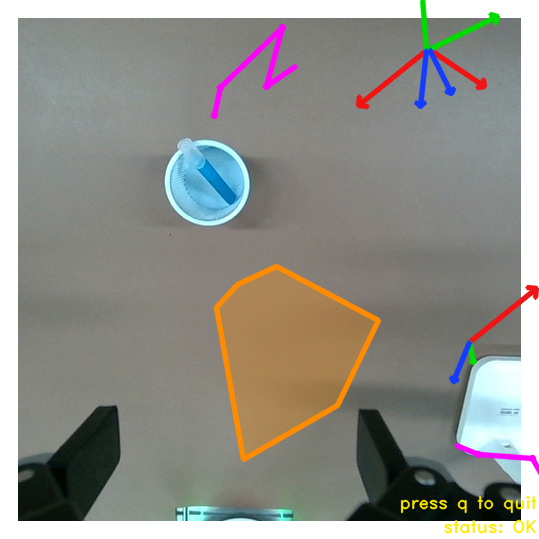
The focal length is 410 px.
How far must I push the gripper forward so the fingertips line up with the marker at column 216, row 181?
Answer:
33.1 centimeters
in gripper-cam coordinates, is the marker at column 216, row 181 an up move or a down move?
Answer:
up
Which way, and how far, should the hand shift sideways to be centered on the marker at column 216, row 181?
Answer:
left 4.8 centimeters
